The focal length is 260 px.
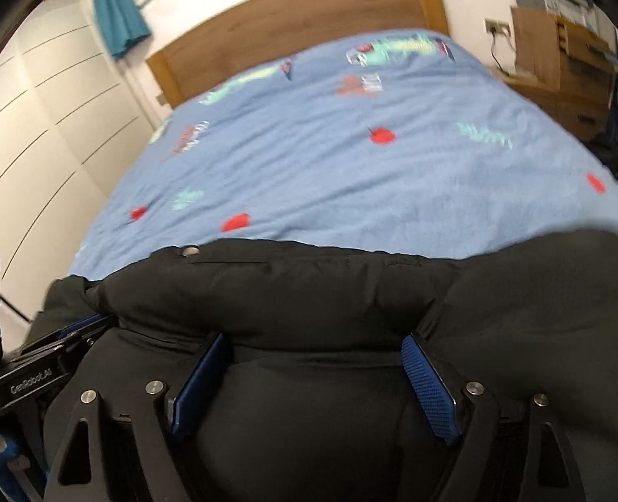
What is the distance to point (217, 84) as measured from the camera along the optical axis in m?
1.119

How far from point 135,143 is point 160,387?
5.584ft

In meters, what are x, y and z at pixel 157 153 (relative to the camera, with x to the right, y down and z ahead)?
(-0.538, -0.355, 0.750)

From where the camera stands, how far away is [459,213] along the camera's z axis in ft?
0.730

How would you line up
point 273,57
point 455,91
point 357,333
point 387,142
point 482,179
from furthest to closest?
point 273,57 → point 455,91 → point 387,142 → point 482,179 → point 357,333

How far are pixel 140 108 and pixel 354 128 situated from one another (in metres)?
1.632

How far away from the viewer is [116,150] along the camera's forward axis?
1077mm

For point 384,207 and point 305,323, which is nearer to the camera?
point 305,323

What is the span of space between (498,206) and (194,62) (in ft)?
4.973

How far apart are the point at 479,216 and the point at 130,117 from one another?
1.802 metres

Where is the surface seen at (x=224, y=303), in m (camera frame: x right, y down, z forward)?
(-0.041, 0.025, 0.119)

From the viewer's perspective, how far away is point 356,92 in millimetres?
537

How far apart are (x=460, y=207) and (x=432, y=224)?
0.041 m

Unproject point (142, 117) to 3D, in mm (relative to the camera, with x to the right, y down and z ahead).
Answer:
(-1098, -897, 1257)

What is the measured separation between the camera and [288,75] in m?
0.687

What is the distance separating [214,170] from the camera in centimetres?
47.3

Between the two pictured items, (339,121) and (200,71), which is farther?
(200,71)

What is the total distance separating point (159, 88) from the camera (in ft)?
3.830

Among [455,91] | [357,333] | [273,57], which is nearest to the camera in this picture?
[357,333]

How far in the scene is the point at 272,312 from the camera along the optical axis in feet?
0.384

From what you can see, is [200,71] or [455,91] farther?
[200,71]

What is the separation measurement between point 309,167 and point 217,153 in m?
0.283

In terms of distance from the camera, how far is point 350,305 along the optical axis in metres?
0.115
